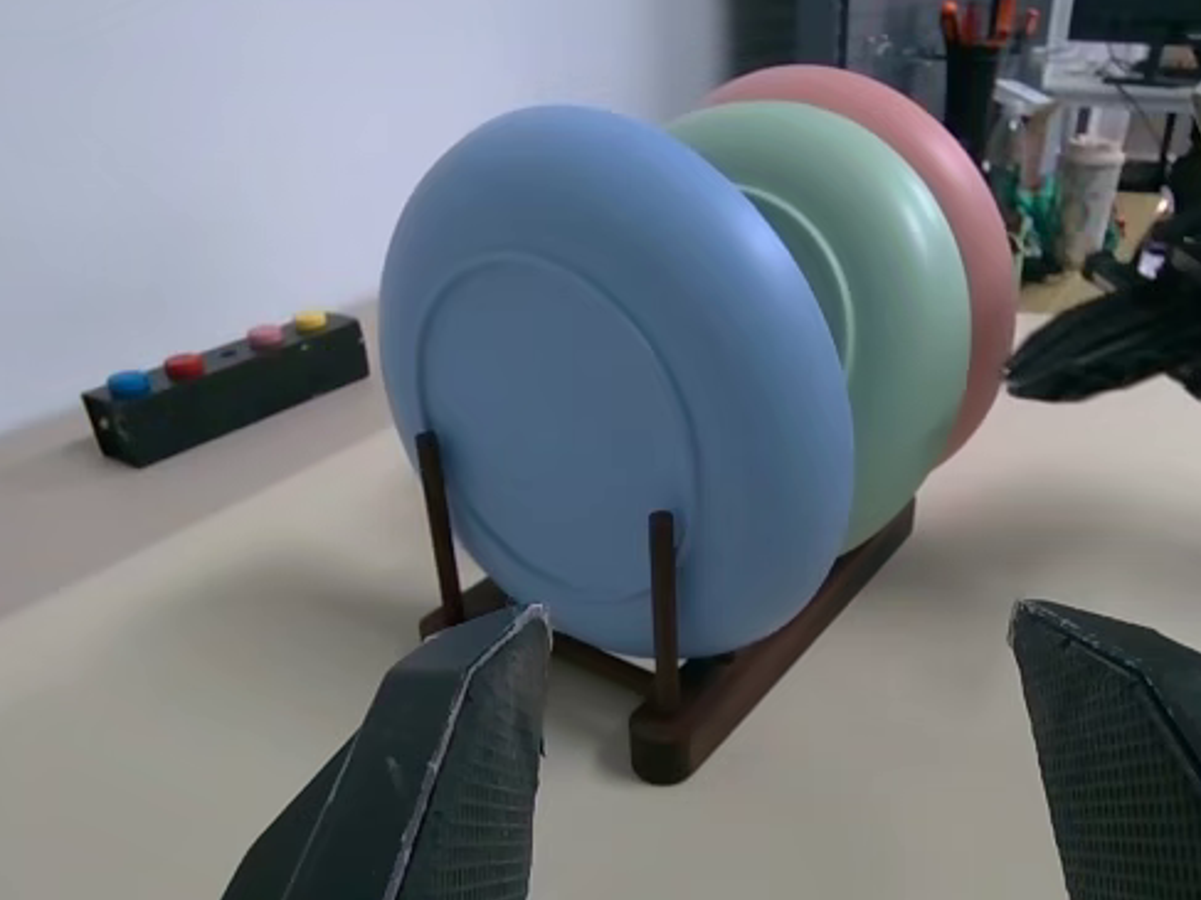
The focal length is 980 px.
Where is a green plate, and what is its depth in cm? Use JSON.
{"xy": [847, 203], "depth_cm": 29.1}
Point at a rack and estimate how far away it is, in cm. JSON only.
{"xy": [699, 701], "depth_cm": 30.8}
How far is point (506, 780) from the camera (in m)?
0.083
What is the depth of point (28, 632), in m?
0.363
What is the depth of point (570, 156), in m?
0.251
